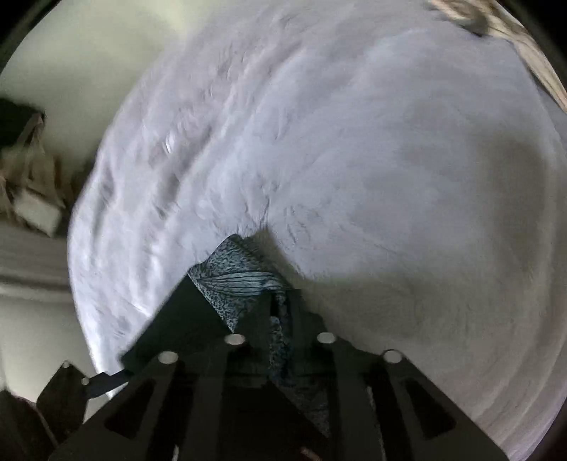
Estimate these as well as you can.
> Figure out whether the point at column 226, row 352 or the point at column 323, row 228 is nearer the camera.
point at column 226, row 352
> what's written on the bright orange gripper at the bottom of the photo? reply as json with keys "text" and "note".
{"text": null, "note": "the gripper is black, not bright orange, and no writing can be made out on it"}
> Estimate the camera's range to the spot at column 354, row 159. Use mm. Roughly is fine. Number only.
127
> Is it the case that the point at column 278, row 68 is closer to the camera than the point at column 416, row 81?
nope
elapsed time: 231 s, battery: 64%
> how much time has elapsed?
231 seconds have elapsed.
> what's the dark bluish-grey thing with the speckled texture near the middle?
it looks like a piece of crumpled, speckled fabric.
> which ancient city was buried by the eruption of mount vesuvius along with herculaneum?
pompeii
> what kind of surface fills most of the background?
it's a pale, slightly wrinkled surface that looks like cloth.
